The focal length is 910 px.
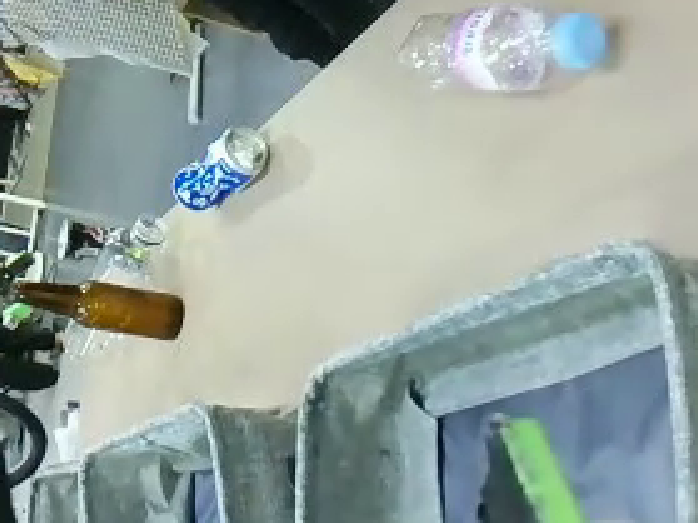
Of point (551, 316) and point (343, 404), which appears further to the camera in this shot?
point (343, 404)

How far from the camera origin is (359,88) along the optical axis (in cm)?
74.8

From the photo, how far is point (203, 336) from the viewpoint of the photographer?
0.937 m

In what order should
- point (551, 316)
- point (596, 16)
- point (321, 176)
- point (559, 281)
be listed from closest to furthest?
point (559, 281), point (551, 316), point (596, 16), point (321, 176)

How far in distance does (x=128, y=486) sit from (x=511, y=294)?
0.560m

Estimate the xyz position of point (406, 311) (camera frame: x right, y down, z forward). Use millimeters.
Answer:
(41, 36, 640)

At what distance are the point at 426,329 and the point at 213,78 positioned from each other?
113.24 inches

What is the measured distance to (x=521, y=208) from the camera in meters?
0.553

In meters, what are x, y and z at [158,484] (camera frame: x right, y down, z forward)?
(-0.187, 0.227, 0.874)

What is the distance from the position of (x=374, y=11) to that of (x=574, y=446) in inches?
17.24

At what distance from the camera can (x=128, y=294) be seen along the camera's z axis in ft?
3.202

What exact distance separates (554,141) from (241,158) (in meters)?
0.400

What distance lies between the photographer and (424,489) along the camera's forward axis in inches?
22.44

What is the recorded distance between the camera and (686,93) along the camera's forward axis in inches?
17.83

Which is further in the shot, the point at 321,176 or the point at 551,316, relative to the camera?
the point at 321,176

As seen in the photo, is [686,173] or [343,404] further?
[343,404]

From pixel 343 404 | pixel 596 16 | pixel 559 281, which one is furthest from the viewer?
pixel 343 404

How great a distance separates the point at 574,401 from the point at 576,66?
186mm

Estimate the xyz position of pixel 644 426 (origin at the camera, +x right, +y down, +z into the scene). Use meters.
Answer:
(0.150, 0.084, 0.434)

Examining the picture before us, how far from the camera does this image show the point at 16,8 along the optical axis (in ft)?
7.747

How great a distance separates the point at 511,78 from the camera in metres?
0.531

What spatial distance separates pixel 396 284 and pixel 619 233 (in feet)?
0.694

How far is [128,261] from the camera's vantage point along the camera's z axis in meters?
1.172
